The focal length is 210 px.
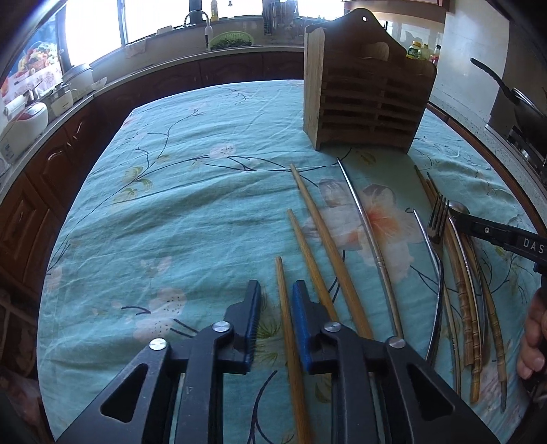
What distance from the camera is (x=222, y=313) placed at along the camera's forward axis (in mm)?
117

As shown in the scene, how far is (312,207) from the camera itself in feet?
0.540

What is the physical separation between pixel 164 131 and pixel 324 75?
0.231 metres

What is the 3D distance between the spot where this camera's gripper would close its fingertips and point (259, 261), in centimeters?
2.0

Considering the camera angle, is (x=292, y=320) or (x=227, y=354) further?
(x=292, y=320)

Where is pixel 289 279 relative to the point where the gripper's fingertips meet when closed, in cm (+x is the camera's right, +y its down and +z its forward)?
(1.1, -0.4, 0.1)

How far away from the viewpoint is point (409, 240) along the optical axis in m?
0.147

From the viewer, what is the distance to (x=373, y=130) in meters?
0.190

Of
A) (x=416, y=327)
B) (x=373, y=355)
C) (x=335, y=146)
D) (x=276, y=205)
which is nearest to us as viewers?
(x=373, y=355)

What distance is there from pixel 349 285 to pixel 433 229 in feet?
0.332

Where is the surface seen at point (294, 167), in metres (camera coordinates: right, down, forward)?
(0.020, -0.060, 0.195)

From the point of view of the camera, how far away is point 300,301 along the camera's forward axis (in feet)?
0.329

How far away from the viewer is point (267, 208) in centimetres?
16.5

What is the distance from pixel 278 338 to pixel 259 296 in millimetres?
28

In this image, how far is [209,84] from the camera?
34.76 inches

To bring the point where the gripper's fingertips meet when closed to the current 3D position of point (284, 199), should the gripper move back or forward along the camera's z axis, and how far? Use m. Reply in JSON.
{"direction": "forward", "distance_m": 0.040}

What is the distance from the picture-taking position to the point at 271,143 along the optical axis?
22.2cm

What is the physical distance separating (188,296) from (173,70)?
1173 mm

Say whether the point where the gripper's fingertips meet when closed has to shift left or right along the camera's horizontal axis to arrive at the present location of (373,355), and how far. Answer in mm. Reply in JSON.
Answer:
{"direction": "right", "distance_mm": 39}

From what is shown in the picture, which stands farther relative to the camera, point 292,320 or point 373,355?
point 292,320

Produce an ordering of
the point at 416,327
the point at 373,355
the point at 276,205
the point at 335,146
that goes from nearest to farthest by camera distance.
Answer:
the point at 373,355
the point at 416,327
the point at 276,205
the point at 335,146

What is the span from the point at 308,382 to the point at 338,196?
0.469ft

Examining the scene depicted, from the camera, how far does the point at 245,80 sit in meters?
0.903

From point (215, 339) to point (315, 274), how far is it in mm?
78

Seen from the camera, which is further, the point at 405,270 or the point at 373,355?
the point at 405,270

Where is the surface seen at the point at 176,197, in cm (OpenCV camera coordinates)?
(-8.5, -3.0, 17.3)

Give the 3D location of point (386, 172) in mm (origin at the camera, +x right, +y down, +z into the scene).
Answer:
(120, -63, 196)
